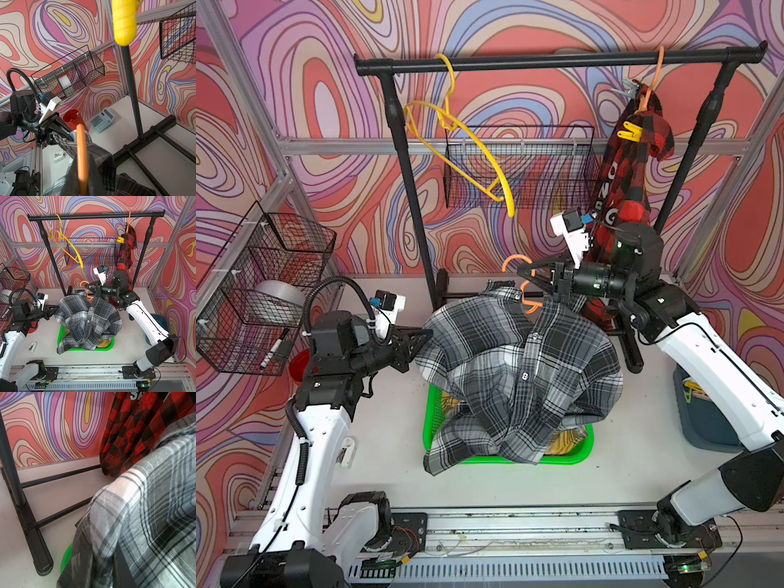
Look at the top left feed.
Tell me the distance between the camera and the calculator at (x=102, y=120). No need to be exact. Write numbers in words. twenty-eight inches
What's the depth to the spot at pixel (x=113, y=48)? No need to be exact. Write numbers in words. twenty-nine inches
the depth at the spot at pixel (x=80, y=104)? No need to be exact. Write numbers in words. thirty-one inches
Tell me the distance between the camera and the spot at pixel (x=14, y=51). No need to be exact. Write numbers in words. twenty inches
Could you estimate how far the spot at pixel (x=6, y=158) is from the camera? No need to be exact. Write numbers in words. twenty-seven inches
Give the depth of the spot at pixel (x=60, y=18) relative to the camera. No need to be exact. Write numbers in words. twenty-one inches
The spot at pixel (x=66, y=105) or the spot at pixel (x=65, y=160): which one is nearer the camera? the spot at pixel (x=65, y=160)
